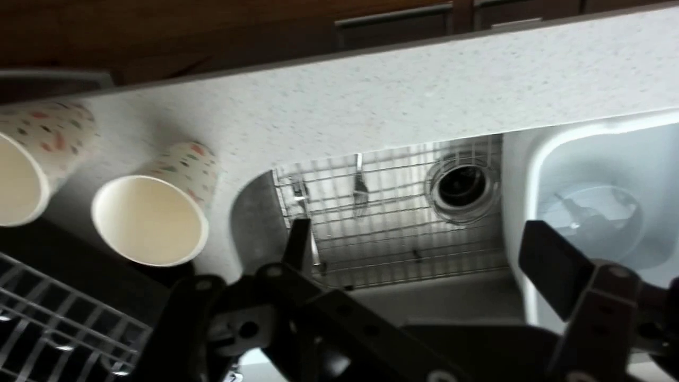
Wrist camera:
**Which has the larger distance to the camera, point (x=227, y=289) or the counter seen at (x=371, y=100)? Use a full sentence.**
Comparing point (x=227, y=289) with the counter seen at (x=371, y=100), the object at greater depth is the counter seen at (x=371, y=100).

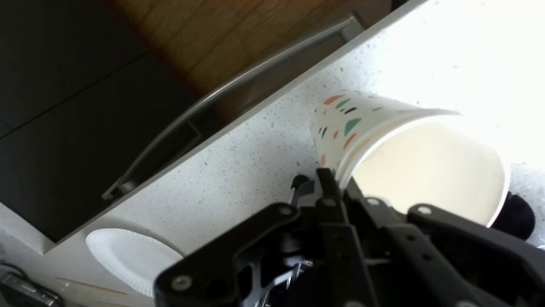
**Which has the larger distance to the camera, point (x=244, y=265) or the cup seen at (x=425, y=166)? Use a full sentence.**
Comparing point (x=244, y=265) with the cup seen at (x=425, y=166), the object at greater depth is the cup seen at (x=425, y=166).

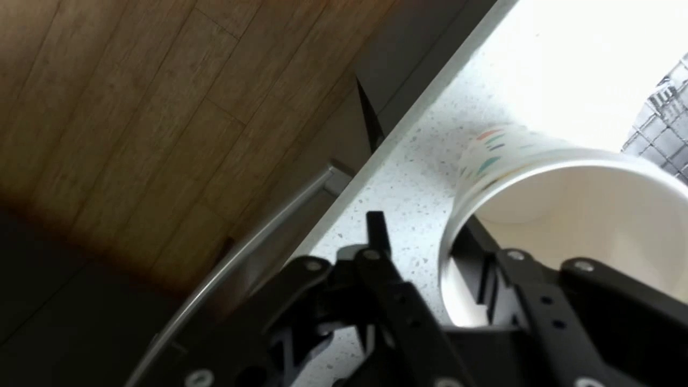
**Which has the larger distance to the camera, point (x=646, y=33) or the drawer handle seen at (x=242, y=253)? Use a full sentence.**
Comparing point (x=646, y=33) with the drawer handle seen at (x=242, y=253), the object at greater depth is the drawer handle seen at (x=242, y=253).

